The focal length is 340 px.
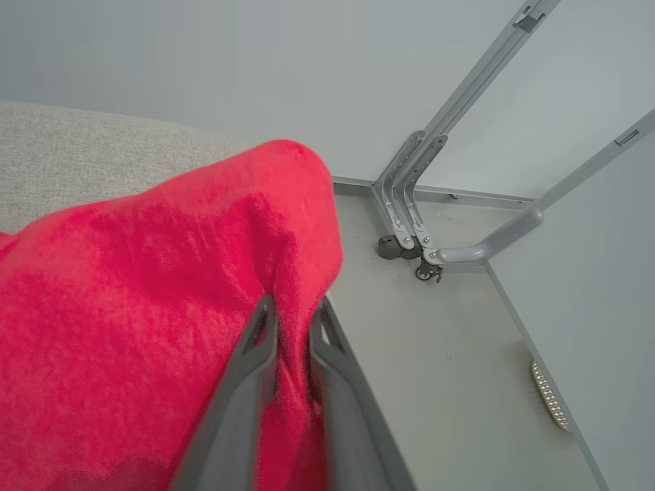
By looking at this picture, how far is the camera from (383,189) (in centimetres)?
90.6

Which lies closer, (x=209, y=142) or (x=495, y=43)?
(x=209, y=142)

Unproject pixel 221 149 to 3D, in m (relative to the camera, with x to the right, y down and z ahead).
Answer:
(-0.092, -0.083, 0.290)

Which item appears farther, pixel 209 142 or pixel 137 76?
pixel 137 76

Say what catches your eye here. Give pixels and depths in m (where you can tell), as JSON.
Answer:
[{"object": "red garment", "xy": [89, 307]}, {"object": "metal frame leg", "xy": [411, 211], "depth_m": 0.901}]

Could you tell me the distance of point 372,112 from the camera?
75.3cm

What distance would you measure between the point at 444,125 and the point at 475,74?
11.3 centimetres

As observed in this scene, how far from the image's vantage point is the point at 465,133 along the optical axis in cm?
89.1

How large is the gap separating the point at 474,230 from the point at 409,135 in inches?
15.24

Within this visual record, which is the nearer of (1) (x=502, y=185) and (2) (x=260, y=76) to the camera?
(2) (x=260, y=76)

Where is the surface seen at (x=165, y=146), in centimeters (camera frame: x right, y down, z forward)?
(-12.7, -7.8, 25.7)

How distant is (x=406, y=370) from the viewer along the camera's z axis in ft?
2.184

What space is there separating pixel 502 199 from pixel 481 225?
0.156m

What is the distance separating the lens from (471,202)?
3.747 feet

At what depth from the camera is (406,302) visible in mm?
778

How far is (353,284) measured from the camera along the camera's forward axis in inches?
29.29

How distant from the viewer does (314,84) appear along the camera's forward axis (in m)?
0.654

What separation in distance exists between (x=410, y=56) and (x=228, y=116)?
364mm
